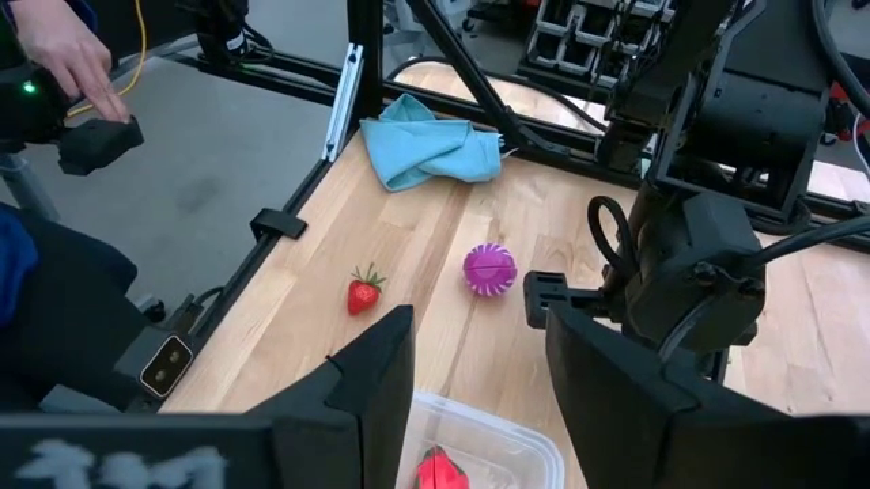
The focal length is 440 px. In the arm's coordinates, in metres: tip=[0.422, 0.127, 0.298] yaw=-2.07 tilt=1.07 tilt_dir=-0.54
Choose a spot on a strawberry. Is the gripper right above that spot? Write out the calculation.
Strawberry: at (363, 291)
Where the gripper would land: below the image
Offset right in the image: about -0.065 m
Offset up in the image: about 0.193 m
Image right, in the arm's axes = (cos(yaw), sin(yaw)) = (cos(-2.07), sin(-2.07)) = (-0.479, -0.878)
Image up, in the arm's axes = (-sin(yaw), cos(yaw)) = (0.878, -0.479)
Move = offset right * image right + offset up * image up = -0.065 * (-0.479, -0.878) + 0.193 * (0.878, -0.479) = (0.201, -0.035) m
New position = tip + move = (0.422, 0.127) + (0.201, -0.035) = (0.623, 0.092) m
Distance to move = sqrt(0.201^2 + (-0.035)^2) = 0.204 m
Lined up (within 0.02 m)? 0.204 >= 0.02, so no
